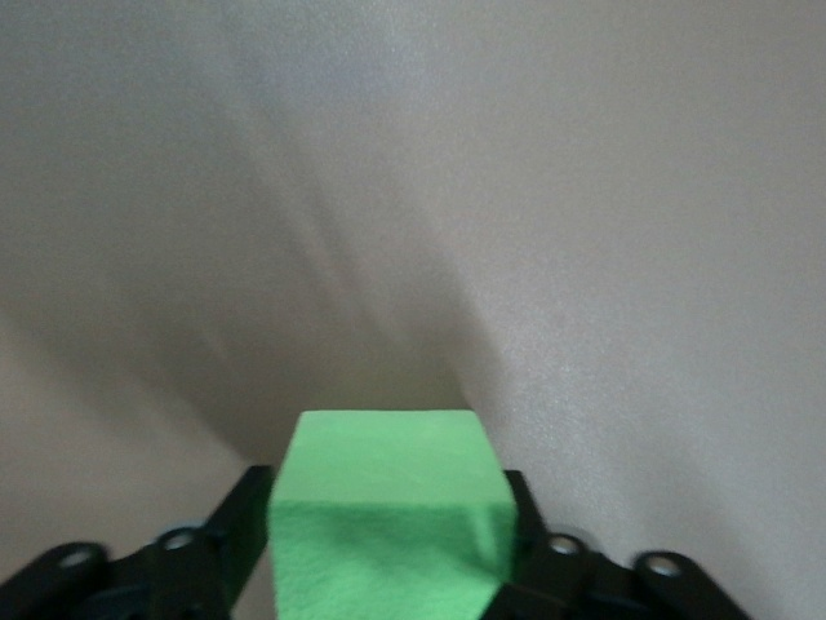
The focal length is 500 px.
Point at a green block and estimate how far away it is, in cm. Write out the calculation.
Position in the image: (394, 509)
Opposite edges: (269, 515), (515, 515)
Apparent span = 515 − 269 = 246 px
True span ≈ 5.7 cm
Distance = focal length × true span / apparent span = 500 × 5.7 / 246 = 11.6 cm
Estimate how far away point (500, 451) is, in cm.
17.9
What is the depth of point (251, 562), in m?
0.137
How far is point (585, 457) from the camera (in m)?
0.181
